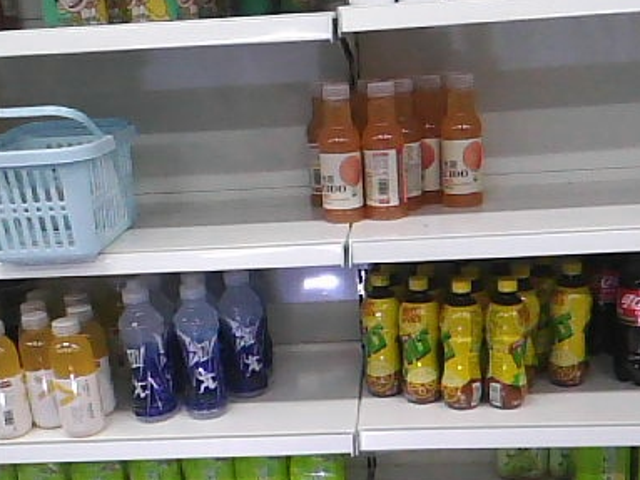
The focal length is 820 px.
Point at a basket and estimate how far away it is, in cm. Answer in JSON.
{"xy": [50, 191], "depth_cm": 110.0}
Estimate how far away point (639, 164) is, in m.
1.305
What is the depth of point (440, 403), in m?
1.194
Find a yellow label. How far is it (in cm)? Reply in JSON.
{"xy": [572, 303], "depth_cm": 115.9}
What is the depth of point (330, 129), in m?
1.082
